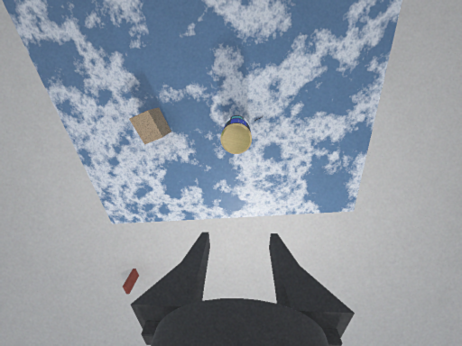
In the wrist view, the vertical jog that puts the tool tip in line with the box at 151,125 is 10 mm up.
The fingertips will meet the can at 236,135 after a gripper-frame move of 6 mm to the left, 5 mm up and 266 mm forward.
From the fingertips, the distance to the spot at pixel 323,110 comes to 444 mm.
